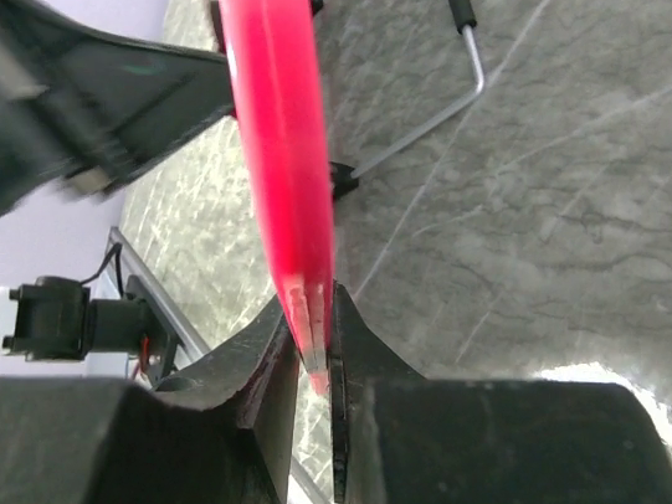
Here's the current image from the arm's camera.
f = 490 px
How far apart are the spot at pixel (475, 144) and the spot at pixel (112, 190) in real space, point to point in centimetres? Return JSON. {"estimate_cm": 17}
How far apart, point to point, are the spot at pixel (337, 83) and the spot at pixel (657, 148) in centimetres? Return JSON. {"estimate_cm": 22}
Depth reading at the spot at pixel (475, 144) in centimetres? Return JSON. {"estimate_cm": 24}
